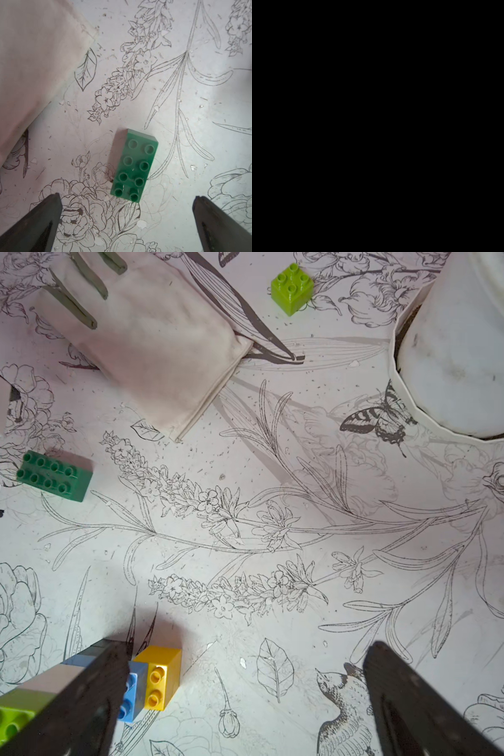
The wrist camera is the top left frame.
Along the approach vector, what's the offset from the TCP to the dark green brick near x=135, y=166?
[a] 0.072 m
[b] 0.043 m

[b]

